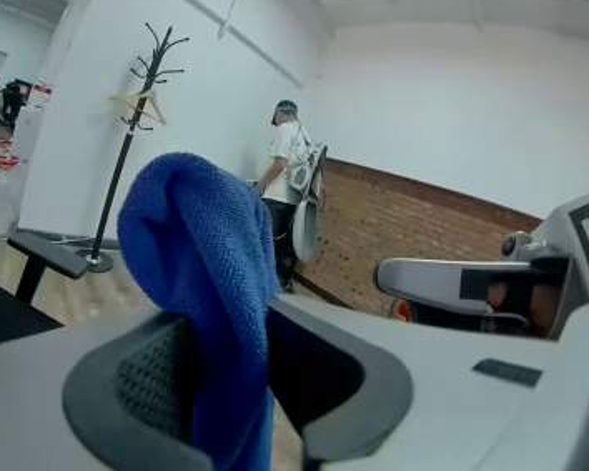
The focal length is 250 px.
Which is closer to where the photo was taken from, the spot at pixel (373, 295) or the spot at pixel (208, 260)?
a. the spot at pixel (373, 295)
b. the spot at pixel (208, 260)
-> b
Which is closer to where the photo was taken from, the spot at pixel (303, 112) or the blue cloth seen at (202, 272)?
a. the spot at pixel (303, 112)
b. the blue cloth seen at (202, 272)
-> b
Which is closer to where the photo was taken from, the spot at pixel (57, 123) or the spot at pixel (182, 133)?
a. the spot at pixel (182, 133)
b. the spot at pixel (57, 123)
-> b
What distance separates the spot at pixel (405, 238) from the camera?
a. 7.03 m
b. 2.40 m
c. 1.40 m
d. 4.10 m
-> b
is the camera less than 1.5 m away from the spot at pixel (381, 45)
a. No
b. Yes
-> a
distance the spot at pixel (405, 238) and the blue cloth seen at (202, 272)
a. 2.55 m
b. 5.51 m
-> a
